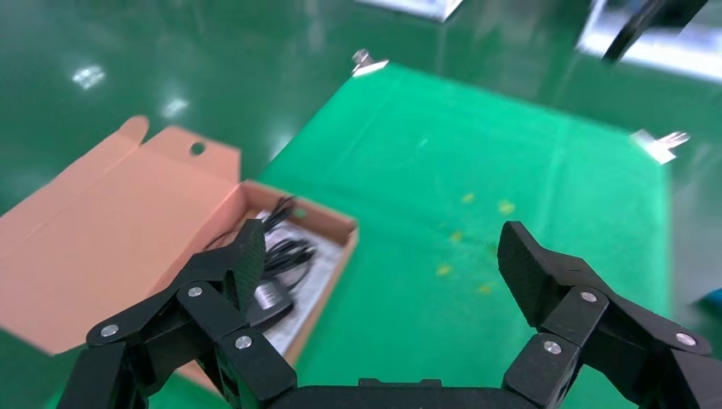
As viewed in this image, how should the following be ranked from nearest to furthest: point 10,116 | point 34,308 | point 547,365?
point 547,365
point 34,308
point 10,116

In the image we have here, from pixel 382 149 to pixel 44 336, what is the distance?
0.49 meters

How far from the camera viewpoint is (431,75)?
2.440ft

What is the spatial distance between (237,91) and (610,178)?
66.2 cm

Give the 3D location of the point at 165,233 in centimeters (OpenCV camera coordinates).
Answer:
(-24.8, 3.1, 46.6)

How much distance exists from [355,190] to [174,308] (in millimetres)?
453

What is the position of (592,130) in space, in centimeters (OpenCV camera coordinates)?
(40.6, -13.8, 64.8)

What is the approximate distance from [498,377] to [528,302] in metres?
0.32

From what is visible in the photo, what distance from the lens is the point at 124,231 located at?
0.47m

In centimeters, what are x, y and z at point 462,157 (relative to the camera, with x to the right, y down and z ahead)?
(16.3, -8.4, 60.0)

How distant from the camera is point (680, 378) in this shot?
0.08m

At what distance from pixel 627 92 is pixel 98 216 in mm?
933

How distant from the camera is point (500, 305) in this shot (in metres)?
0.45

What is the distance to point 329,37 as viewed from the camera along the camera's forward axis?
82.9cm

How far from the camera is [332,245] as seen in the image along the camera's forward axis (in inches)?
19.37

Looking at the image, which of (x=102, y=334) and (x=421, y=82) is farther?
(x=421, y=82)

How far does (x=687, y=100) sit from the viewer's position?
708mm

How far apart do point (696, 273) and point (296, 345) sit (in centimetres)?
51.6

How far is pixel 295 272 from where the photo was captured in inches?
18.34

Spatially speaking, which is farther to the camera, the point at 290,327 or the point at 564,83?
the point at 564,83

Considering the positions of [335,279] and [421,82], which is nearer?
[335,279]

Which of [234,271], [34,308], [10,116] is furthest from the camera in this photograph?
[10,116]

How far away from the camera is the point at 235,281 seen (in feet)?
0.40
